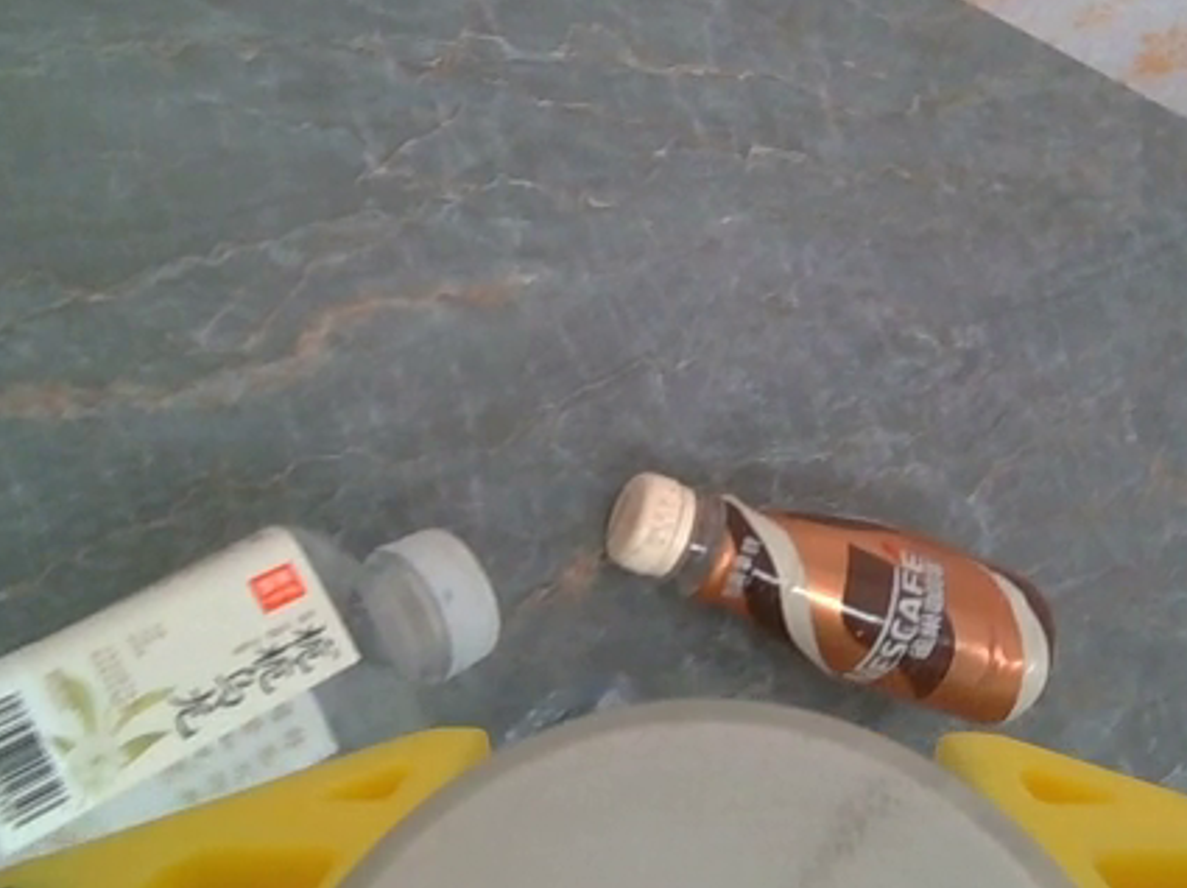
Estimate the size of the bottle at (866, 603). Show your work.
True size ≈ 16.4 cm
Edge pixels: (609, 521), (1048, 661)
Size in pixels = sqrt((1048 - 609)^2 + (661 - 521)^2) = 461 px
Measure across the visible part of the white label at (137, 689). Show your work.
True size ≈ 3.6 cm
Edge pixels: (101, 615), (174, 763)
Size in pixels = sqrt((174 - 101)^2 + (763 - 615)^2) = 165 px
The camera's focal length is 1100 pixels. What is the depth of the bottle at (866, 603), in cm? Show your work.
Distance from the camera = focal length * true size / size in pixels = 1100 * 16.4 / 461 = 39.1 cm
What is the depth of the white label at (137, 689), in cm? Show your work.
Distance from the camera = focal length * true size / size in pixels = 1100 * 3.6 / 165 = 24.0 cm
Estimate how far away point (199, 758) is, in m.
0.28
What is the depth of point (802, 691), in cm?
40.2
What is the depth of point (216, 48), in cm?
34.5
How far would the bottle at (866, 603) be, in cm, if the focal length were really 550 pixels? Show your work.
Distance from the camera = focal length * true size / size in pixels = 550 * 16.4 / 461 = 19.6 cm
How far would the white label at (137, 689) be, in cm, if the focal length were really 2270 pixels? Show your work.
Distance from the camera = focal length * true size / size in pixels = 2270 * 3.6 / 165 = 49.5 cm
